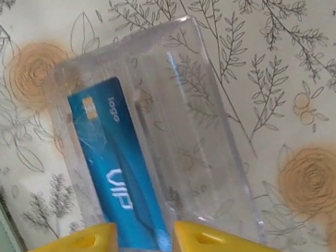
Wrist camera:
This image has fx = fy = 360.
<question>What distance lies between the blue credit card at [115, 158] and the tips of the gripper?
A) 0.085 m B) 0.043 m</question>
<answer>A</answer>
